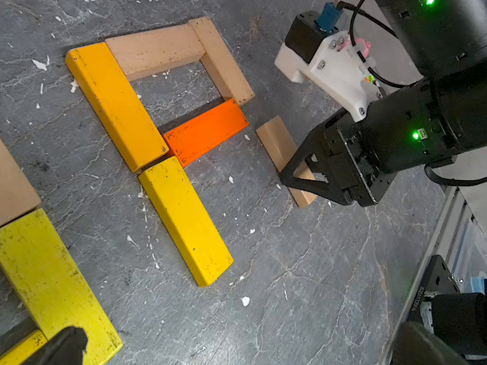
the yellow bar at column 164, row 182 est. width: 3.1 cm
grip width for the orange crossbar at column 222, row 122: 2.9 cm
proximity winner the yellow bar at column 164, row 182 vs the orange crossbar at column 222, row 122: the yellow bar
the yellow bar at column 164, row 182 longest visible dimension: 9.0 cm
